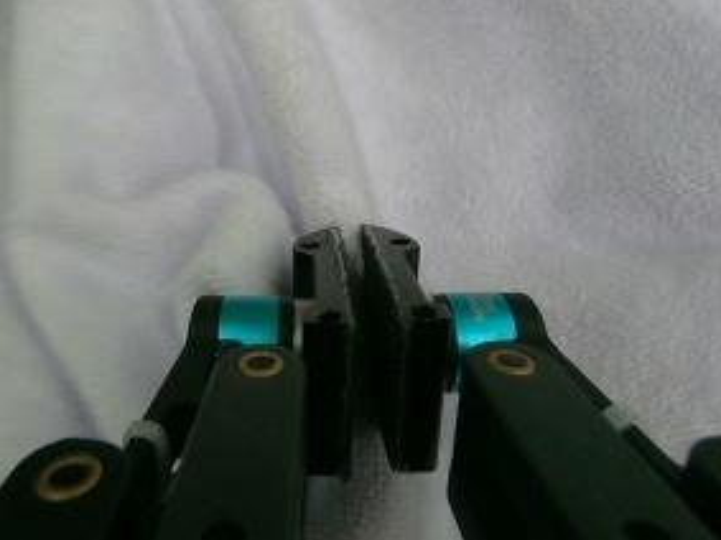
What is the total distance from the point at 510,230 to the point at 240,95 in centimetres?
8.5

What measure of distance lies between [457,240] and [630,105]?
0.055 m

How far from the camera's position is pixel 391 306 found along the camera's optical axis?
8.8 cm

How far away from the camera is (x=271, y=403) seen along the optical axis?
63 mm

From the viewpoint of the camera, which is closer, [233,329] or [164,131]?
[233,329]

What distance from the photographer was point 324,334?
8.0cm

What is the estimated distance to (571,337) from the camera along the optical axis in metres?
0.130

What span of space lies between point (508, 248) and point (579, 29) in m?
0.066

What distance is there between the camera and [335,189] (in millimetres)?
136

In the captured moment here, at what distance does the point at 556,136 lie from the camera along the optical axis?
0.155m

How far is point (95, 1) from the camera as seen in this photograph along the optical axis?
0.527 ft

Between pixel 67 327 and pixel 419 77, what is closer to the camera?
pixel 67 327

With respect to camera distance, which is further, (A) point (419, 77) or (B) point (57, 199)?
(A) point (419, 77)

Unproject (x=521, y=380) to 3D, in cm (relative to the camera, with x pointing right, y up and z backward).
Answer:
(1.9, -1.3, -6.9)

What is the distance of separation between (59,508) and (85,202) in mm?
106

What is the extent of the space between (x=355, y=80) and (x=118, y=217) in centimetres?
8.0

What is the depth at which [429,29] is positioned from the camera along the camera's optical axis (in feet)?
0.549

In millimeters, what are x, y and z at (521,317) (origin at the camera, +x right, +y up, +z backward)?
(24, -7, -87)

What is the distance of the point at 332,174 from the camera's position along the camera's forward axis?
13.7cm

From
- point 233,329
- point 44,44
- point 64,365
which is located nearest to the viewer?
point 233,329

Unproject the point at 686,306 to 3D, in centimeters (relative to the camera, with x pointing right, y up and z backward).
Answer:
(6.9, -0.8, -12.7)

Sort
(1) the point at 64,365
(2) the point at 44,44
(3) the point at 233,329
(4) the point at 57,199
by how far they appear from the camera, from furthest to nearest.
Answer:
1. (2) the point at 44,44
2. (4) the point at 57,199
3. (1) the point at 64,365
4. (3) the point at 233,329

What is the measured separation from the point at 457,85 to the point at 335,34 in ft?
0.131
